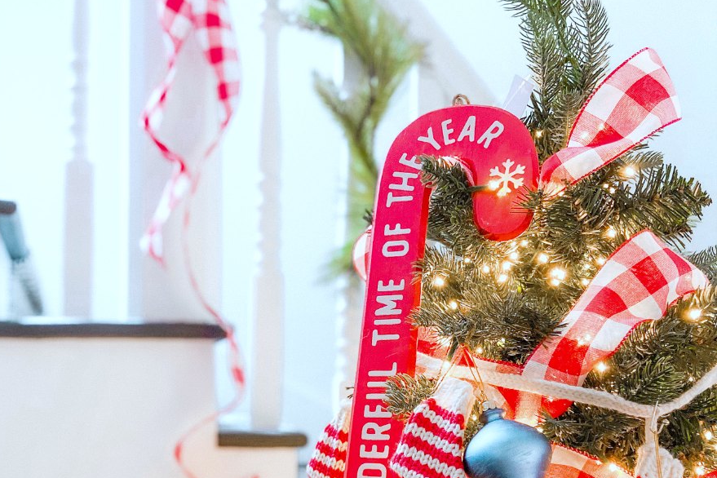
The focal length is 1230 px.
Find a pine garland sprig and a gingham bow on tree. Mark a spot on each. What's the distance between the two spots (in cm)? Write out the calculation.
Pine garland sprig: pixel (330, 17), depth ≈ 164.2 cm
Gingham bow on tree: pixel (596, 128), depth ≈ 95.7 cm
Offset across the image ≈ 34.0 cm
Depth offset = 164.2 − 95.7 = 68.5 cm
Distance = √(offset across the image² + depth offset²) = √(34.0² + 68.5²) = 76.5 cm
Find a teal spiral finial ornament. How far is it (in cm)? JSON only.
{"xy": [513, 473], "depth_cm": 84.9}
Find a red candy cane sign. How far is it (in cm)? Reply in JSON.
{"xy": [377, 427], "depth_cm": 100.0}
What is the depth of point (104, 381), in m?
1.430
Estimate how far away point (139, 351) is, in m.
1.448
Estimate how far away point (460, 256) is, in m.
1.060
